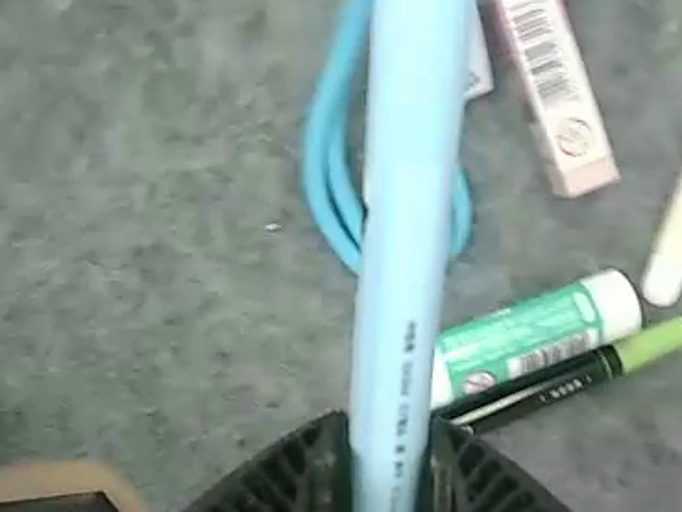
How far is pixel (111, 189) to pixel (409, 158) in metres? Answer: 0.142 meters.
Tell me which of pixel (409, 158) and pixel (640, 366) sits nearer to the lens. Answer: Pixel (409, 158).
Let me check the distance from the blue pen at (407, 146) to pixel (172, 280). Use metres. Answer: 0.141 meters.
